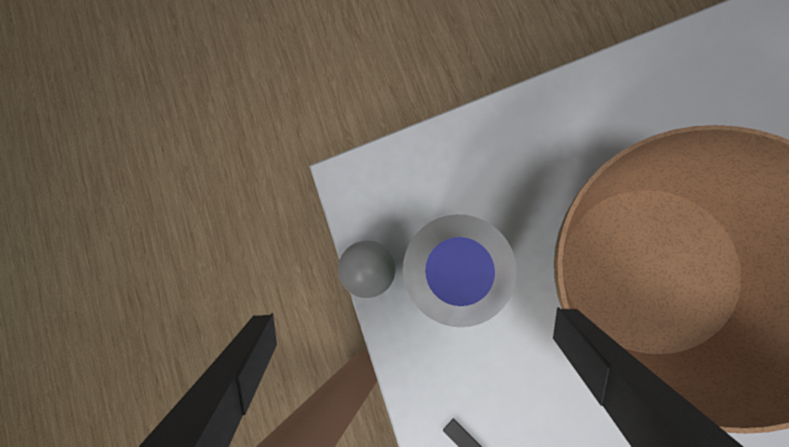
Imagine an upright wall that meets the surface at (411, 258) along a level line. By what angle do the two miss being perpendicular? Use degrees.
56
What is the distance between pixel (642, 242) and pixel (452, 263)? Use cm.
18.1
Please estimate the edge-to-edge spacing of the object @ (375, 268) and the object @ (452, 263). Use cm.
1.5
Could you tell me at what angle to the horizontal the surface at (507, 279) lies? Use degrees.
56
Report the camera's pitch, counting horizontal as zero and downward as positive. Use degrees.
79
